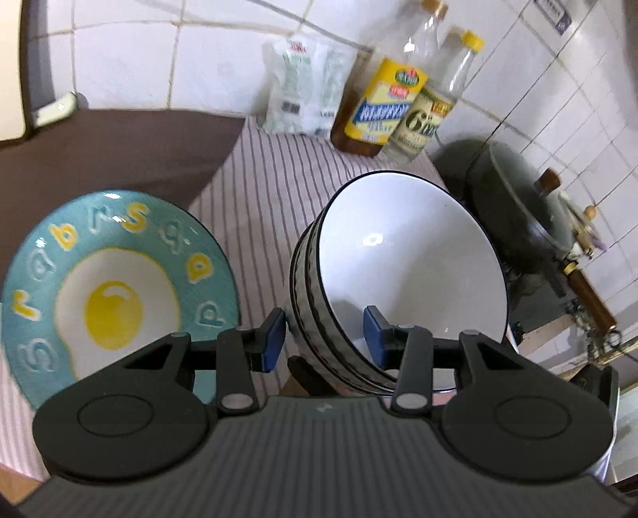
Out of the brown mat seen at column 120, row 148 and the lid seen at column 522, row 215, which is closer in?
the brown mat
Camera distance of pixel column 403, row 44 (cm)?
around 30.8cm
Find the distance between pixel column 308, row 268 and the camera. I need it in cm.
around 13.8cm
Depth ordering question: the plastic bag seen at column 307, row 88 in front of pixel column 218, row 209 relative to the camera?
no
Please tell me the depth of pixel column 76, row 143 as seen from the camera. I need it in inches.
around 10.3in
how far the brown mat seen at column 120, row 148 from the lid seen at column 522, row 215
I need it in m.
around 0.563m
